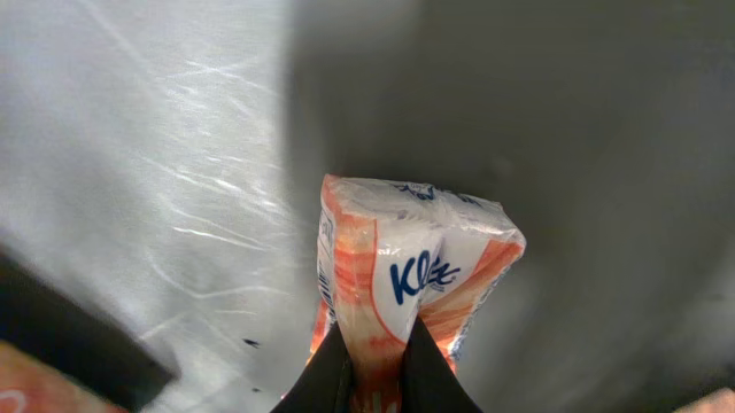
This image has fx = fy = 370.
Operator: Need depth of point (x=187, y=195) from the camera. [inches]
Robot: About 3.7 in
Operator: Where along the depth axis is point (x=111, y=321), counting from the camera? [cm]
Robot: About 10.8 cm
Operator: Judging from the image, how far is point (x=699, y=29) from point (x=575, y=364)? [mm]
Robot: About 121 mm
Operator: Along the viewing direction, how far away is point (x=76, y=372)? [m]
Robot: About 0.115 m
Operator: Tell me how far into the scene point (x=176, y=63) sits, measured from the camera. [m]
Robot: About 0.081 m
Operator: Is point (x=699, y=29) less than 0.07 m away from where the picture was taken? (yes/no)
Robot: No
